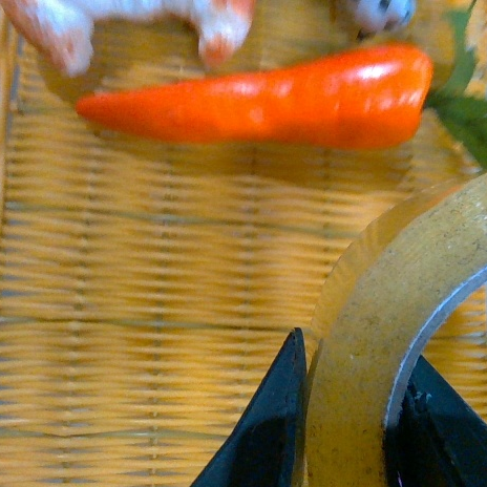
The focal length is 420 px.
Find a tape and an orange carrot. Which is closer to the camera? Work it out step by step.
Tape: pixel (441, 253), depth ≈ 7.3 cm
Orange carrot: pixel (274, 97), depth ≈ 16.1 cm
Compare the depths: 7.3 < 16.1
Closer: tape
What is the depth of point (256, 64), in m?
0.188
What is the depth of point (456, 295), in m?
0.074
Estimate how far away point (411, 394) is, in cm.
7.8
